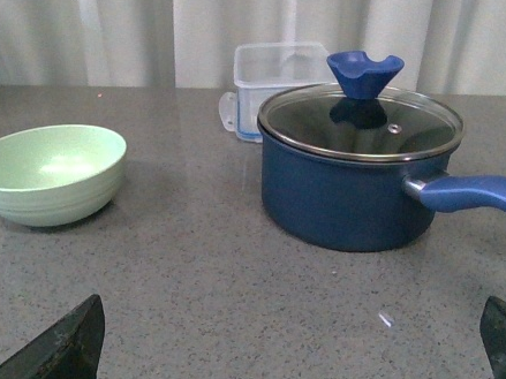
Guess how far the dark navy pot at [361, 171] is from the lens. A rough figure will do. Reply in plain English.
The dark navy pot at [361, 171] lies at roughly 33 cm from the camera.
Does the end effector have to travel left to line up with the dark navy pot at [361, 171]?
no
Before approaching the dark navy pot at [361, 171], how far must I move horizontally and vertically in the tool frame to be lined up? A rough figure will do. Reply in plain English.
To center the dark navy pot at [361, 171] on the tool axis, the gripper moves 7 cm right and 8 cm down.
